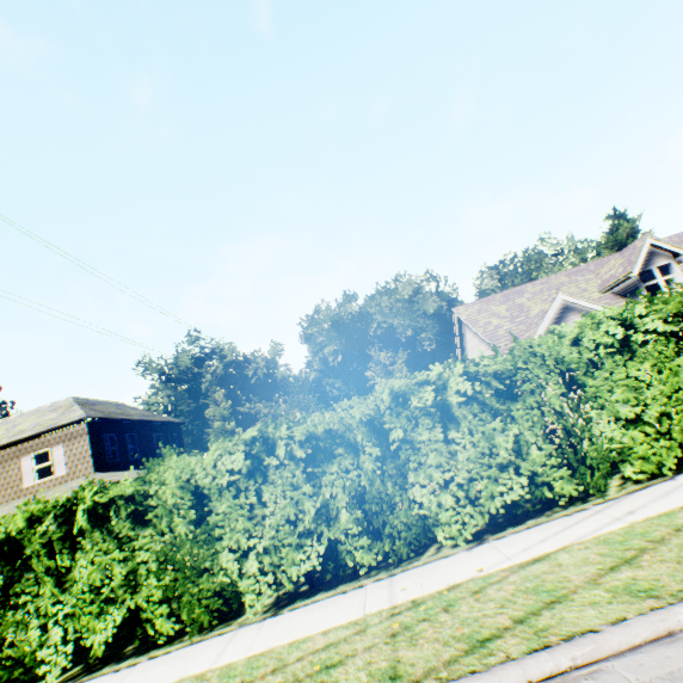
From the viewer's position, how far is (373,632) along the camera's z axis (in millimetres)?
4819

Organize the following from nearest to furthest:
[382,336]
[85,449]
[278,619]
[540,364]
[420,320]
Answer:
[278,619] → [540,364] → [85,449] → [382,336] → [420,320]

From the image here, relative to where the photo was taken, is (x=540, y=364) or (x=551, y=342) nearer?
(x=551, y=342)

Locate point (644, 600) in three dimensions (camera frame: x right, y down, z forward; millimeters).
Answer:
(2952, 2521, 3647)

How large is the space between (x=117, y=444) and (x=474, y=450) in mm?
22443

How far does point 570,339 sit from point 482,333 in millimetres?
12410

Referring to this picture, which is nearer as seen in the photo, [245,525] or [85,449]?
[245,525]

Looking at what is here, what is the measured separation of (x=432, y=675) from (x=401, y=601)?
182cm

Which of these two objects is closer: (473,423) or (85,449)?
(473,423)

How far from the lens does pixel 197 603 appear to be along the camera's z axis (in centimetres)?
669

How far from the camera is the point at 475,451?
6.72 metres

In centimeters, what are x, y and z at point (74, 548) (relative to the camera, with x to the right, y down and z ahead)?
(-518, 404, 755)

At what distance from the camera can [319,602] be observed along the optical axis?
6.39m

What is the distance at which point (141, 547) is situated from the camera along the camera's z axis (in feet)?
23.8

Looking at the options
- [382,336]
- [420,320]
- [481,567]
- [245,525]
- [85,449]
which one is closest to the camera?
[481,567]

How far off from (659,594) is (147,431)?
27779 millimetres

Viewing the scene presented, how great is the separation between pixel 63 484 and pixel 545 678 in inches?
932

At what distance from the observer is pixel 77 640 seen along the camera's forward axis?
7.79 metres

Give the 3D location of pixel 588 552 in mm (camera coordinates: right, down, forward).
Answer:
(3240, 2769, 4929)

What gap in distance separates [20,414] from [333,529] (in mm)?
25867

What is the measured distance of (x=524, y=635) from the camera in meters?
3.74

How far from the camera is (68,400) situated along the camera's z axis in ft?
77.3

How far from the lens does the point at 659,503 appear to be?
5.65 m
